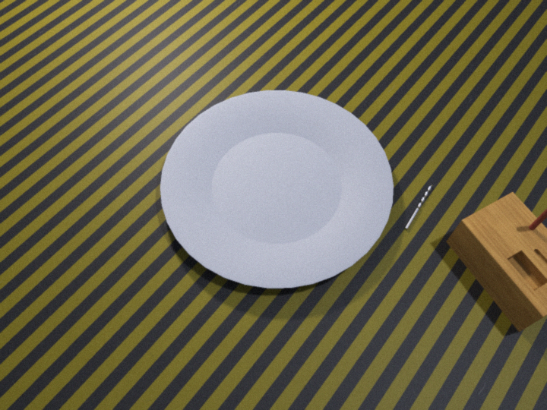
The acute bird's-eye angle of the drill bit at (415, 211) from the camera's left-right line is 57 deg.
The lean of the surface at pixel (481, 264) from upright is 0 deg.
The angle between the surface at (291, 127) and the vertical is 71 deg.
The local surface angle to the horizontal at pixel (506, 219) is 0 deg.
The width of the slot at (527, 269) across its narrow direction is 0.6 inches.
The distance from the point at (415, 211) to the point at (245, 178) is 6.7 inches.
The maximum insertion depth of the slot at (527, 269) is 0.5 inches.
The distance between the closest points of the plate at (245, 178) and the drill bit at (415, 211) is 0.9 inches.
